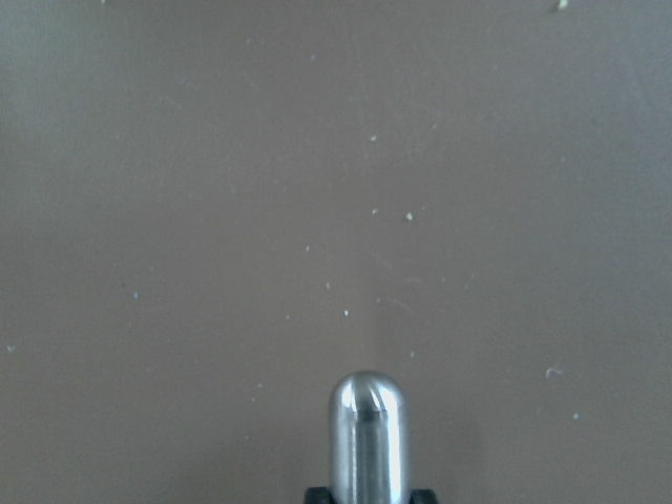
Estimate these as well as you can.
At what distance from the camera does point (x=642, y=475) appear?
16.7 cm
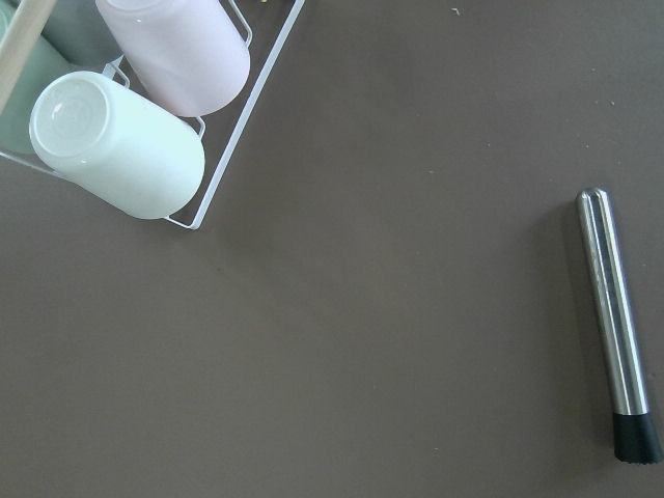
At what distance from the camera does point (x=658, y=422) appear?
37.1 cm
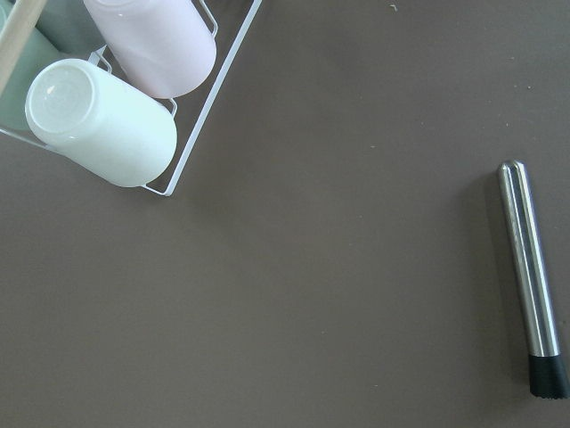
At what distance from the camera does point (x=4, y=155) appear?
42.4 cm
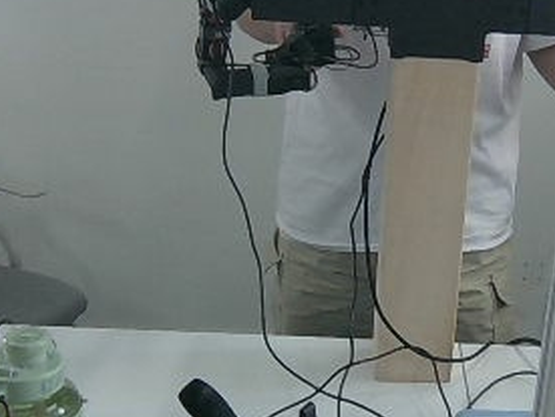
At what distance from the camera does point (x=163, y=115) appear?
241.1 cm
